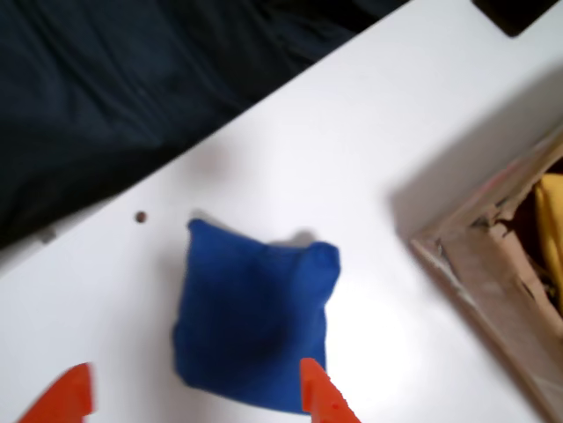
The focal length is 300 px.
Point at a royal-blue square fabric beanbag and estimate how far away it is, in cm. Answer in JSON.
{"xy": [251, 321], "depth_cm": 16.6}
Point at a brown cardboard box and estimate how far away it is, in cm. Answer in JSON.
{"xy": [493, 281], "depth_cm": 13.0}
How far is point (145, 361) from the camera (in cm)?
19.8
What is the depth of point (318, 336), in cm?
16.3
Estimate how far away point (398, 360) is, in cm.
18.6
